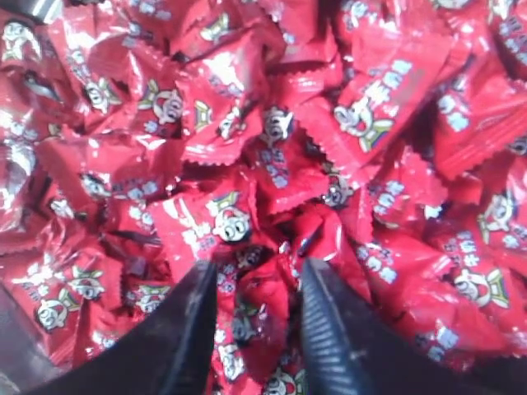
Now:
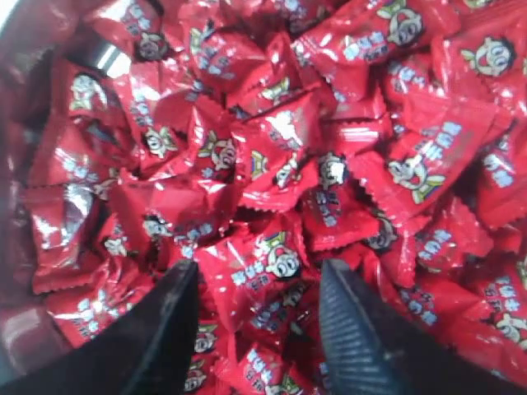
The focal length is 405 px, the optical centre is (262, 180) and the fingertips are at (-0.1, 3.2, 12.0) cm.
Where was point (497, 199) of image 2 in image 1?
[453, 145]
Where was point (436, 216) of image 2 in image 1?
[387, 167]
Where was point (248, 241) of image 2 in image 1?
[198, 201]
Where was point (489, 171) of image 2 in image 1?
[444, 114]
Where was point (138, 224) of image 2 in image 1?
[75, 183]
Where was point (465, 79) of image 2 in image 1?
[420, 11]
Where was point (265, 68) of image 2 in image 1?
[202, 4]
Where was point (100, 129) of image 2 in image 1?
[37, 83]
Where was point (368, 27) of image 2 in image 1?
out of view
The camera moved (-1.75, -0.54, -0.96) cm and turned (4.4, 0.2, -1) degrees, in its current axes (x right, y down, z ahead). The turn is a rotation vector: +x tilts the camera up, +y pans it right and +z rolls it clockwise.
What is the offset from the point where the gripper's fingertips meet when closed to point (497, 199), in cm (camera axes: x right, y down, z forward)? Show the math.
Same point in image 1: (453, 145)
Lens distortion: small
With the camera's turn undone = (453, 145) rotated by (-4.4, -0.2, 1) degrees = (451, 180)
Parallax in x = 451 - 497 = -46 px
Pixels from centre = 451 - 262 = 189 px
Depth = (focal length × move right - pixels from centre × move ahead) / parallax = (405 × (-1.75) - 189 × (-0.96)) / (-46) = (-708.75 - (-181.44)) / (-46) = -527.31 / (-46) = 11.5 cm
Right of the camera = (x - centre x) × depth / focal length = (497 - 262) × 11.5 / 405 = 6.7 cm
Down from the camera = (y - centre y) × depth / focal length = (199 - 180) × 11.5 / 405 = 0.5 cm
From the fingertips = (right, down, depth) - fingertips = (6.7, 0.5, 11.5) - (-0.1, 3.2, 12.0) = (6.8, -2.7, -0.5) cm
Would the fingertips close on that exact spot? no
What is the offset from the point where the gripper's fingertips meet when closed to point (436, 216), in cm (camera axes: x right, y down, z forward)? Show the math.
Same point in image 1: (387, 167)
Lens distortion: small
With the camera's turn undone = (387, 167) rotated by (-4.4, -0.2, 1) degrees = (385, 200)
Parallax in x = 385 - 436 = -51 px
Pixels from centre = 385 - 262 = 123 px
Depth = (focal length × move right - pixels from centre × move ahead) / parallax = (405 × (-1.75) - 123 × (-0.96)) / (-51) = (-708.75 - (-118.08)) / (-51) = -590.67 / (-51) = 11.6 cm
Right of the camera = (x - centre x) × depth / focal length = (436 - 262) × 11.6 / 405 = 5.0 cm
Down from the camera = (y - centre y) × depth / focal length = (216 - 180) × 11.6 / 405 = 1.0 cm
From the fingertips = (right, down, depth) - fingertips = (5.0, 1.0, 11.6) - (-0.1, 3.2, 12.0) = (5.1, -2.2, -0.4) cm
Would the fingertips close on that exact spot? no
